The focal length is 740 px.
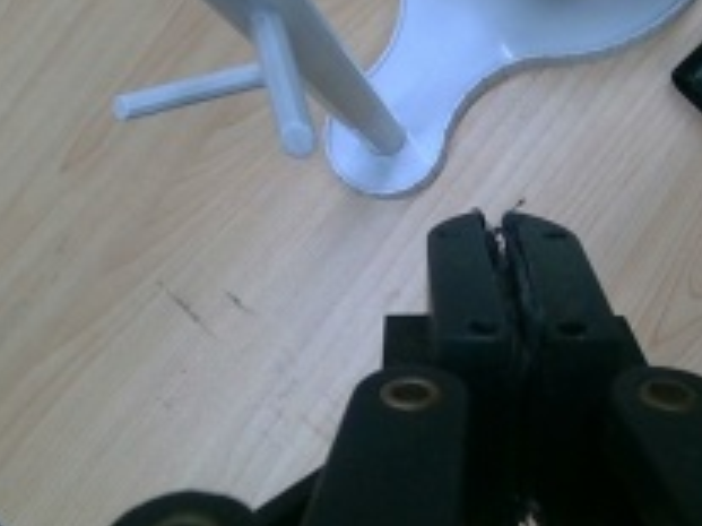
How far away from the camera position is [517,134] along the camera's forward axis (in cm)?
34.9

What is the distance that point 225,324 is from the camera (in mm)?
377

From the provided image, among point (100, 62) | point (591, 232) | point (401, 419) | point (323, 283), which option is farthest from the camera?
point (100, 62)

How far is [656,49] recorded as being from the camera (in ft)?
1.101

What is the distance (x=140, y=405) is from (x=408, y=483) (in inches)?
13.63

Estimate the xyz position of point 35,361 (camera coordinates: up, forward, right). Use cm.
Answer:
(-5.0, 39.9, -16.1)

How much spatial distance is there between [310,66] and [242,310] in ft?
0.610

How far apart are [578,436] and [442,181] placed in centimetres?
28.3

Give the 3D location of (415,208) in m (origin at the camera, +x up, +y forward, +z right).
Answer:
(0.027, 0.358, 0.032)

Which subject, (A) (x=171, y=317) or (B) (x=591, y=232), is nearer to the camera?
(B) (x=591, y=232)

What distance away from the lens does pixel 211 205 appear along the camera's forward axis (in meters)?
0.381

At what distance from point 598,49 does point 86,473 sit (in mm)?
328

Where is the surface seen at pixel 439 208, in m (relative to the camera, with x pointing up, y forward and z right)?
(0.027, 0.356, 0.044)

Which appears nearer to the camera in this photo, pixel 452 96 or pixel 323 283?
pixel 452 96

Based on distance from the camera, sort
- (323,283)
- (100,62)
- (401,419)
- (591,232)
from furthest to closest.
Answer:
(100,62) → (323,283) → (591,232) → (401,419)

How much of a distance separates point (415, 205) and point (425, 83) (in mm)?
59

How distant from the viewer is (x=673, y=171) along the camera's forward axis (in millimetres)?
333

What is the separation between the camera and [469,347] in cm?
8.0

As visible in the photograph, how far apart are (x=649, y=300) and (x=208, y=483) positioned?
0.232 meters

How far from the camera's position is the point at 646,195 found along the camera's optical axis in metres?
0.335

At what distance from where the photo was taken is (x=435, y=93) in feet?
1.132

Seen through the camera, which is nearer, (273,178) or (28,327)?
(273,178)

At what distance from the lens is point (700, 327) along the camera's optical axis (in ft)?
1.076
